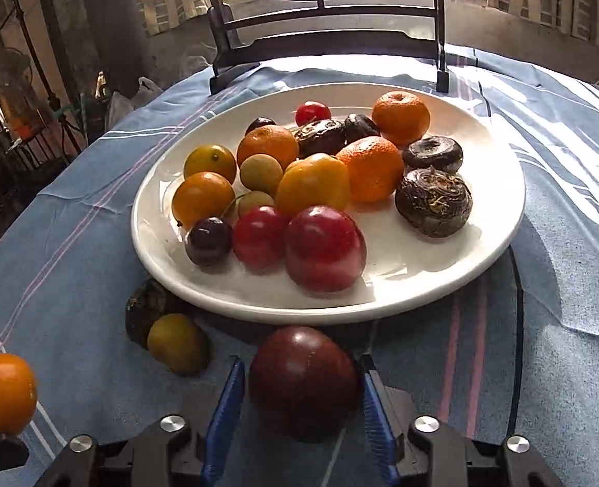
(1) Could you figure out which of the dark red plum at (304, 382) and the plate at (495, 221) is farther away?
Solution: the plate
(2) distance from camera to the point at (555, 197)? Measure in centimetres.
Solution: approximately 17.6 cm
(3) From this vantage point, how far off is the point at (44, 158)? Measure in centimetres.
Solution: approximately 225.9 cm
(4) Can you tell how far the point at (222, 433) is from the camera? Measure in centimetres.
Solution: approximately 7.8 cm
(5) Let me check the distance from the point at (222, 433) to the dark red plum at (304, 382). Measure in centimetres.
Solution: approximately 3.1 cm
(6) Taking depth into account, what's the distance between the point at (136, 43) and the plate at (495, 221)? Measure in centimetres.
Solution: approximately 171.1 cm
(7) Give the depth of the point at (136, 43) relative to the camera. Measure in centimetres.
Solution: approximately 119.4 cm
